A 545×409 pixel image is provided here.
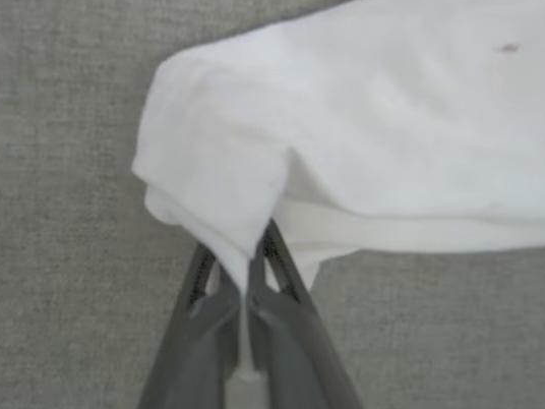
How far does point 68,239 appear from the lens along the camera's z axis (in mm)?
110

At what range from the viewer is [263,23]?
110 millimetres

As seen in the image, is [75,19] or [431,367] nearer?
[75,19]

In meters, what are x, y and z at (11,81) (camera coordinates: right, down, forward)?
(-0.056, -0.026, 0.103)

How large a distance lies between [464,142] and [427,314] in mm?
43

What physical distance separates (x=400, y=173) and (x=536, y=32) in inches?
1.81

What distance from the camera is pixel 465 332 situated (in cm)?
12.9

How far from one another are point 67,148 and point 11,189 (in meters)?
0.01

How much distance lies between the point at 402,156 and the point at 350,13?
3.4 cm

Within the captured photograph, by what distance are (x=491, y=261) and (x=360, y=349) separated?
4.0 cm

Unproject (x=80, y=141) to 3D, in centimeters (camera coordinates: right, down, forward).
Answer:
(-4.2, -1.4, 10.7)

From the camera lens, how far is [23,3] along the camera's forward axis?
0.331ft

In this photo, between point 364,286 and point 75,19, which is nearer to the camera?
point 75,19

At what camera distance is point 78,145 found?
0.11 metres

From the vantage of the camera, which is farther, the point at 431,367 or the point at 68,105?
the point at 431,367

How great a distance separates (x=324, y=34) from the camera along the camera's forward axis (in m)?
0.11

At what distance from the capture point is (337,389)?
2.52 inches

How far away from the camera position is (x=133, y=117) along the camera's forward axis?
109 millimetres

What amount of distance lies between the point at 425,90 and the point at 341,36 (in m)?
0.02

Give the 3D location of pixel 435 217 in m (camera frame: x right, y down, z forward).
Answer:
(0.036, 0.003, 0.115)

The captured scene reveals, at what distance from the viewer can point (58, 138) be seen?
0.11 m
